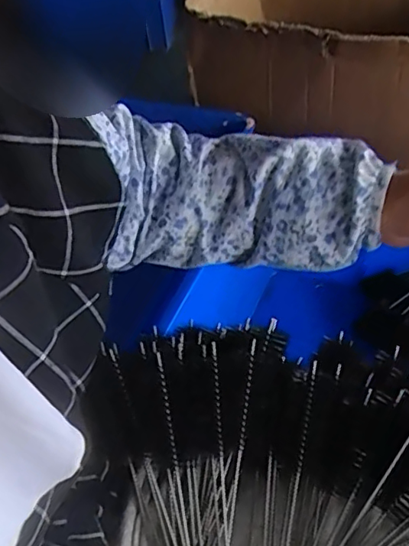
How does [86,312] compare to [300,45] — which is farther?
[300,45]

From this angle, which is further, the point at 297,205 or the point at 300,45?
the point at 300,45

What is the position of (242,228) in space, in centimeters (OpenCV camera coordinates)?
(2.6, -2.9, 37.7)

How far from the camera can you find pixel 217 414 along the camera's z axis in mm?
392

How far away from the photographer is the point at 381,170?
0.349m

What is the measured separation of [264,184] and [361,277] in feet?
2.099

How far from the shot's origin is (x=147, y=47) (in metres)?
2.484

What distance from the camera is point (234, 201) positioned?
372 mm

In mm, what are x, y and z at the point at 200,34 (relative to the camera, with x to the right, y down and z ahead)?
(-4, -455, 1137)

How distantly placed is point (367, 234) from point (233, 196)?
0.090m

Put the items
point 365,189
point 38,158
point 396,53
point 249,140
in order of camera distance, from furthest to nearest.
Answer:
1. point 396,53
2. point 249,140
3. point 365,189
4. point 38,158

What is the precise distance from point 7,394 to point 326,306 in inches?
32.87

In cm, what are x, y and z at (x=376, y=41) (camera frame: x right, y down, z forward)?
(28.3, -37.6, 94.2)

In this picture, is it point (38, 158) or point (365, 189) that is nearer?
point (38, 158)

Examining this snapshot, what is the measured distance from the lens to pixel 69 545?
1.160 ft

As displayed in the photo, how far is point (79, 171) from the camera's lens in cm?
30.7

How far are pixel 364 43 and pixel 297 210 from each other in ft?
2.331

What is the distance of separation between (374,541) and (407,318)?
516mm

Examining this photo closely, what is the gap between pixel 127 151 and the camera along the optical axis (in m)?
0.371

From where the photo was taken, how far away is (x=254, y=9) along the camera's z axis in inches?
53.97

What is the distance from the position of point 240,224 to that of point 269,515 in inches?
8.62

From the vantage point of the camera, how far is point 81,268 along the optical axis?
32.1 cm

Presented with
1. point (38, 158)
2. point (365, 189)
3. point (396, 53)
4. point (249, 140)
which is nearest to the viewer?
point (38, 158)
